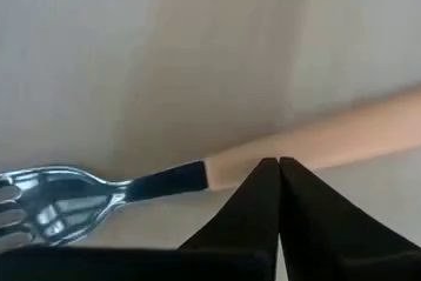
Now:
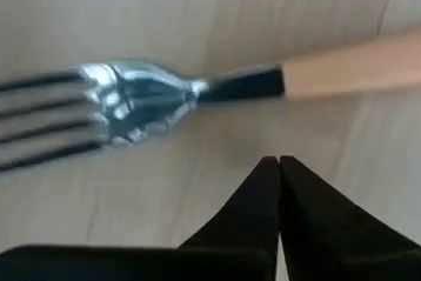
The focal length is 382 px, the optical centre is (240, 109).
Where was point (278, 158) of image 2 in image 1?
on the gripper
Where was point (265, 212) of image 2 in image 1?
on the gripper
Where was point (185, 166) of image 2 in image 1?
hidden
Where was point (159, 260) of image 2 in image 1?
on the gripper
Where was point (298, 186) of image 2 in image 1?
on the gripper
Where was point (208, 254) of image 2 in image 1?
on the gripper
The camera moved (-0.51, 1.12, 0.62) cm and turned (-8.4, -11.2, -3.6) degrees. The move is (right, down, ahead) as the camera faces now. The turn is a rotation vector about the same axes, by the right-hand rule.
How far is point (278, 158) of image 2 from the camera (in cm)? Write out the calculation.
Match in image 1: it moves with the camera, so can't triangulate
Estimated depth ≈ 11.0 cm
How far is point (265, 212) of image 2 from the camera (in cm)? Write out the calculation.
Match in image 1: it moves with the camera, so can't triangulate
Estimated depth ≈ 7.2 cm
